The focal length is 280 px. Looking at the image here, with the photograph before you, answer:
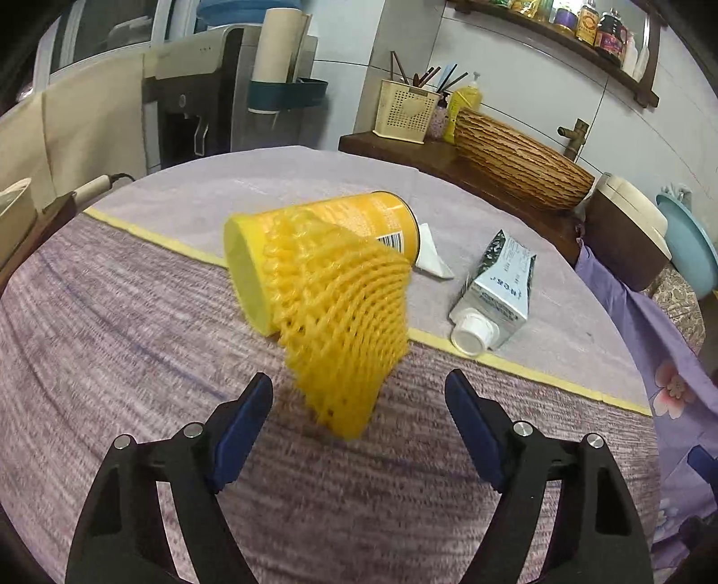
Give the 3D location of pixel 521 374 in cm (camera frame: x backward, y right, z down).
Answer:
(-18.5, 12.7, 5.8)

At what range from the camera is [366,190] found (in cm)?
32.1

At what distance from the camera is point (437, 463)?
130 mm

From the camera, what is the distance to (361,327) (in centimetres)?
12.4

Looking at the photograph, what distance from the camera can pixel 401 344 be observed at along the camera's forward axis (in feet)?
0.544

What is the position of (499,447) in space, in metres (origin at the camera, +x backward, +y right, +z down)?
(-0.066, 0.041, 0.043)

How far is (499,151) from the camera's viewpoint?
17.61 inches

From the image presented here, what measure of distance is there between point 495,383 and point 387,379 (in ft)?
0.271

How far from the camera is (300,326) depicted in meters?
0.102

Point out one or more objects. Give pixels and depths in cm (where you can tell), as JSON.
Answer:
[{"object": "yellow foam net", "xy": [346, 324]}, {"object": "toppled yellow can", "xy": [332, 229], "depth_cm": 11.1}]

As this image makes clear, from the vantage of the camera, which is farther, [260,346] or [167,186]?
[167,186]

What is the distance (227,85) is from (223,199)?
13.86 inches

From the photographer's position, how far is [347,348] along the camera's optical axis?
0.115 m

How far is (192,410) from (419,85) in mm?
753

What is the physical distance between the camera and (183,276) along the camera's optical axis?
7.03 inches

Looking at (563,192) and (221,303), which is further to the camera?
(563,192)

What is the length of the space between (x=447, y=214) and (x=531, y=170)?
289 millimetres
